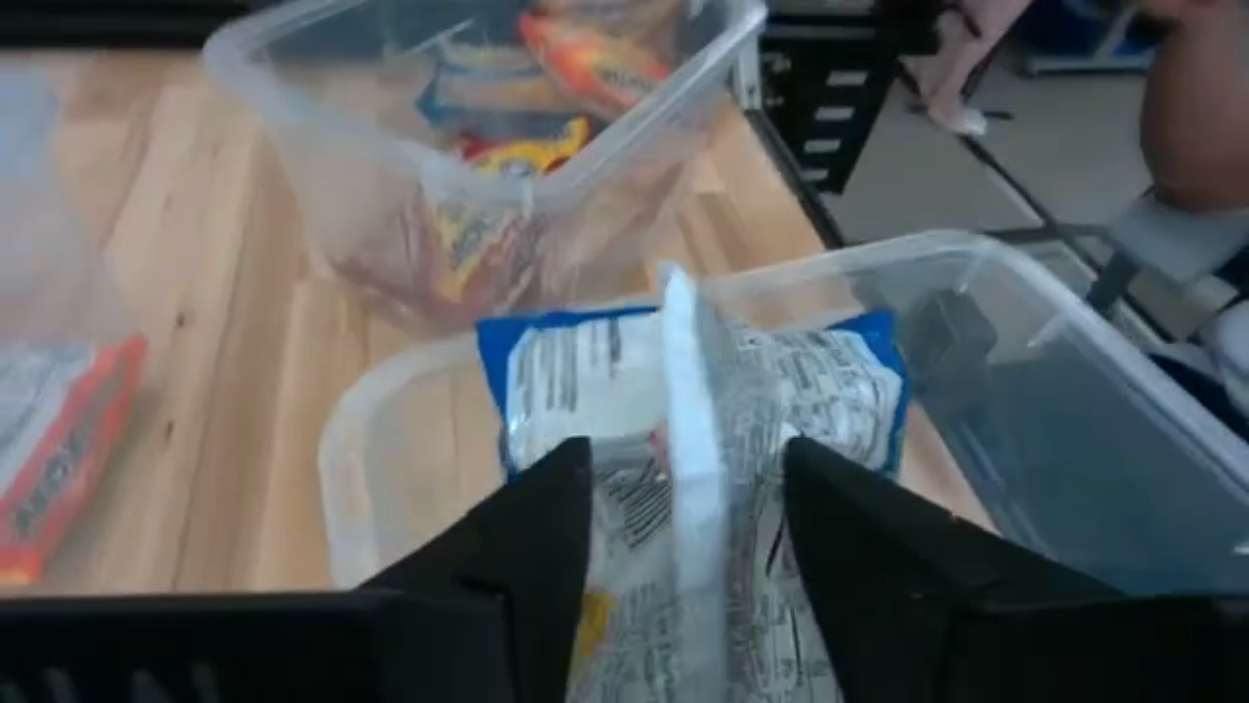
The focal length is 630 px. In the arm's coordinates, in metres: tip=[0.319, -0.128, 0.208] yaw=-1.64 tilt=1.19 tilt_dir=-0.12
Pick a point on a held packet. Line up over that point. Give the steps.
Held packet: at (588, 393)
Spot straight below the gripper: (688, 467)
Error right in the image ≈ -0.018 m
Error up in the image ≈ 0.013 m
Image right, in the arm's axes = (cos(yaw), sin(yaw)) = (cos(-1.64), sin(-1.64)) = (-0.069, -0.998)
Image up, in the arm's axes = (-sin(yaw), cos(yaw)) = (0.998, -0.069)
Move = error right × image right + error up × image up = -0.018 × (-0.069, -0.998) + 0.013 × (0.998, -0.069) = (0.014, 0.017) m
New position = tip + move = (0.319, -0.128) + (0.014, 0.017) = (0.333, -0.111) m
Length of the move = √(0.014² + 0.017²) = 0.022 m
Lined up before the move (within 0.02 m)? 0.022 ≥ 0.02, so no
